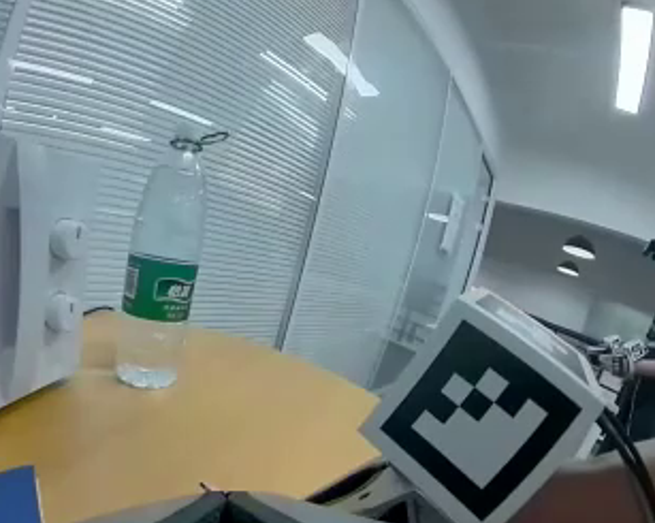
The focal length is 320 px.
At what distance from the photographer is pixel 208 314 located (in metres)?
0.970

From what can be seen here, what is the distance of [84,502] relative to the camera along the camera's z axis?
0.139 meters

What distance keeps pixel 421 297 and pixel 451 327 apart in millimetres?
2588

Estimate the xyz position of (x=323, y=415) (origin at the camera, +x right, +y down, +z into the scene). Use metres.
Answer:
(0.003, 0.208, 0.417)

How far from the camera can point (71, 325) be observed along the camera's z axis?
245 mm

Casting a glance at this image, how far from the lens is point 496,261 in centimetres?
421.7

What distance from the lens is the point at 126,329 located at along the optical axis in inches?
12.57

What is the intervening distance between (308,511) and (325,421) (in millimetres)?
350

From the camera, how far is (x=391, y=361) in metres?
2.440

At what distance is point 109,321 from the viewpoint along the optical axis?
0.517 meters

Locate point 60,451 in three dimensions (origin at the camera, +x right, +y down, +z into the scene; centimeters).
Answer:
(-21.5, 15.5, 17.3)

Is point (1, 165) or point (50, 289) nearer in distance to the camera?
point (1, 165)

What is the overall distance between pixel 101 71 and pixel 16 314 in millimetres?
714

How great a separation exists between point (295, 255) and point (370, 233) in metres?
0.569

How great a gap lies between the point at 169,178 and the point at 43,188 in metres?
0.148

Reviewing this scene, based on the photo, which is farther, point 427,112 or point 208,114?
point 427,112

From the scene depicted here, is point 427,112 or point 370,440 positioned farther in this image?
point 427,112

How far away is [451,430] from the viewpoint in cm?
10.8

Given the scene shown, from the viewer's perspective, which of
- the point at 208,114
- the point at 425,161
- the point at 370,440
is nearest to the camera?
the point at 370,440

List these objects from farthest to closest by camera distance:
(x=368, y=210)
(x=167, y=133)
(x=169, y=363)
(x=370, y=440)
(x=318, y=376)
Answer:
(x=368, y=210), (x=167, y=133), (x=318, y=376), (x=169, y=363), (x=370, y=440)

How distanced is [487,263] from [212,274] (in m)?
4.111

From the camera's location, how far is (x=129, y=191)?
27.79 inches

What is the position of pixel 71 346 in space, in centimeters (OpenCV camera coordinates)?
(-27.2, 8.4, 26.4)
